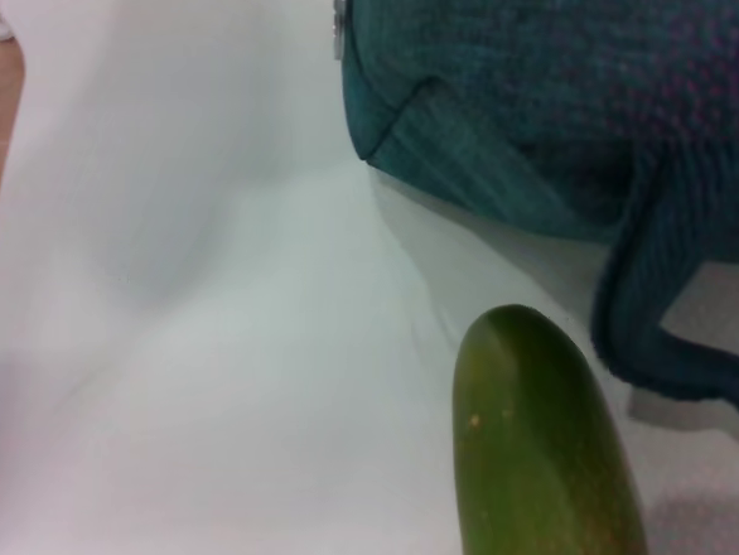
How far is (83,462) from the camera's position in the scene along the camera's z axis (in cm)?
25.6

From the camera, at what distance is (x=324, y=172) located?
11.41 inches

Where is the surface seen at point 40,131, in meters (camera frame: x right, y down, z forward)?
(-0.132, -0.059, 0.312)

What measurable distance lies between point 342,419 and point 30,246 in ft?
0.451

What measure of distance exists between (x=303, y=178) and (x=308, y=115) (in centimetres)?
2.9

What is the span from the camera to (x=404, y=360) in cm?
25.7

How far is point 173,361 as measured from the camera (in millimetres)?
267

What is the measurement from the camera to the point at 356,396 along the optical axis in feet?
0.833

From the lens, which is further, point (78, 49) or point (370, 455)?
point (78, 49)

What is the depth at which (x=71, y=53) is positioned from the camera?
32.7cm

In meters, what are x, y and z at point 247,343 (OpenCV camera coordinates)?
(-0.042, 0.023, 0.266)

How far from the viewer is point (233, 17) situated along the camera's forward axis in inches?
12.84

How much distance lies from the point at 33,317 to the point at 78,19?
0.138 m

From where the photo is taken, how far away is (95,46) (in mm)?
327

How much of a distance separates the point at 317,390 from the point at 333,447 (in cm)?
2.0

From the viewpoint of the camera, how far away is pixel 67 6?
33.8cm

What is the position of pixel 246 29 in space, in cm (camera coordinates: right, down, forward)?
(-5.1, -10.4, 32.3)

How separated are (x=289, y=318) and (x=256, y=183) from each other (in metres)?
0.057

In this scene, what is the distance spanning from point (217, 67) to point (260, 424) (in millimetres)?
151

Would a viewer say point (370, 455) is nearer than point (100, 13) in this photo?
Yes
